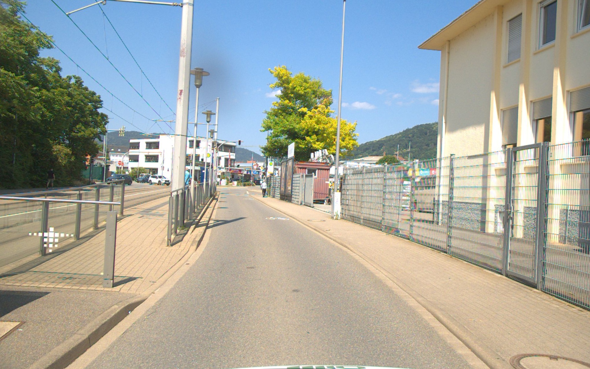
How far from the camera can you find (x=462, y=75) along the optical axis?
61.9 ft

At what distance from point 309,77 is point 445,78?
38.0 metres

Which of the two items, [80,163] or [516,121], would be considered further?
[80,163]

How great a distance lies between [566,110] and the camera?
13026 mm

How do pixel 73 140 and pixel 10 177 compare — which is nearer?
pixel 10 177

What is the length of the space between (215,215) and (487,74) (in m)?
12.4

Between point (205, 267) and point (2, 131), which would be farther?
point (2, 131)

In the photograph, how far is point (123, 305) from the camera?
5512 millimetres

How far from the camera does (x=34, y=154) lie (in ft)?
149

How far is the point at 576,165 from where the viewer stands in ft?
41.0

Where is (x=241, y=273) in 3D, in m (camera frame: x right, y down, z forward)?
(-0.97, 1.45, 8.23)

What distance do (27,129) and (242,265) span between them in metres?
34.1

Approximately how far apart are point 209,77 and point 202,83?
0.45m

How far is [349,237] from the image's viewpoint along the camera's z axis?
1382 centimetres

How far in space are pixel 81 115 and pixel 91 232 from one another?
138 feet

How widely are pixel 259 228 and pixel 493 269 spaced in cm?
892

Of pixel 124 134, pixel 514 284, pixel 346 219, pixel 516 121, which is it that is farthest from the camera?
pixel 124 134

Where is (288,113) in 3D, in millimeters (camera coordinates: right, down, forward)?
(-1323, -7352, 56101)

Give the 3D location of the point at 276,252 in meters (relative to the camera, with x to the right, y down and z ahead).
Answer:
(-0.51, 1.47, 10.79)

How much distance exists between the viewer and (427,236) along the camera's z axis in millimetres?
12286

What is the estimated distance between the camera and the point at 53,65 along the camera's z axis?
29001 mm

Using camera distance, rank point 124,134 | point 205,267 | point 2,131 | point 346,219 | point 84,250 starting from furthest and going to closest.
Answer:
point 124,134 → point 2,131 → point 346,219 → point 84,250 → point 205,267

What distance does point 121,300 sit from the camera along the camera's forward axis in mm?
5863
